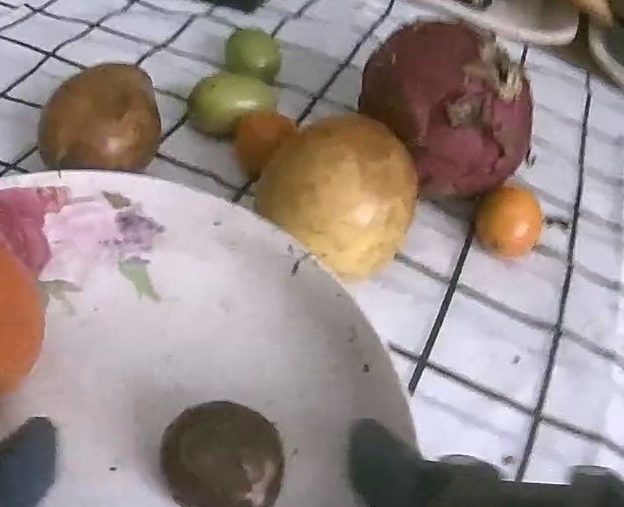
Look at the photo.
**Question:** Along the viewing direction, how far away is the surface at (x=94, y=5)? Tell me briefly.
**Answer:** 13.4 inches or so.

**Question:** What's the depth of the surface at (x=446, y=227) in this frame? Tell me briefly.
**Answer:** Looks like 10.0 inches.

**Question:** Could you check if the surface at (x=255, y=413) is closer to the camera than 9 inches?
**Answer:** yes

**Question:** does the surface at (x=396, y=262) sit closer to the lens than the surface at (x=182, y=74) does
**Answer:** yes

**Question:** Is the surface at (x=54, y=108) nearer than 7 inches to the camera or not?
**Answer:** no

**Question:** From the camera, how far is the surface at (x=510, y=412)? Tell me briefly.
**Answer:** About 7.9 inches.

